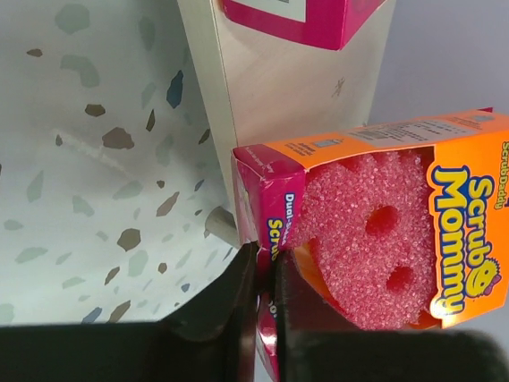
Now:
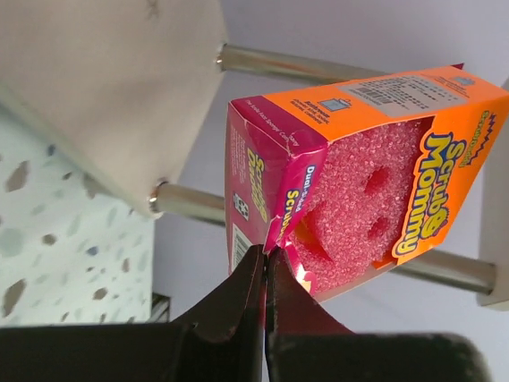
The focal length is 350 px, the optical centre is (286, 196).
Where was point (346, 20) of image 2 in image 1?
hidden
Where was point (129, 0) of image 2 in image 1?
[329, 78]
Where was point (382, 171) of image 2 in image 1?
moved
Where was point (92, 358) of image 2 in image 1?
on the gripper
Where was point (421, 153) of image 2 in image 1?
moved
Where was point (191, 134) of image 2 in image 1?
hidden
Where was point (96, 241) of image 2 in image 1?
[191, 278]
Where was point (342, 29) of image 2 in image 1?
hidden
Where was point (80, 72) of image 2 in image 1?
[279, 133]
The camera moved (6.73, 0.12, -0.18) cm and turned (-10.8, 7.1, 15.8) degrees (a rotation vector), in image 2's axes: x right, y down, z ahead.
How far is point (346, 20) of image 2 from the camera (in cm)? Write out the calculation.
In image 1: hidden, so can't triangulate
Depth by eye ~ 35.3 cm
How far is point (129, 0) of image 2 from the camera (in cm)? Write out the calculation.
In image 1: (329, 78)
Lens distortion: small
With the camera's turn undone = (329, 78) rotated by (10.8, -7.1, -15.8) degrees = (241, -2)
Shift in x = 241 - 129 = 112 px
Pixels from centre = 241 - 286 = -45 px
Depth = (focal length * move right - pixels from centre * move ahead) / shift = (350 * 6.73 - (-45) * (-0.18)) / 112 = (2355.5 - 8.1) / 112 = 2347.4 / 112 = 21.0 cm
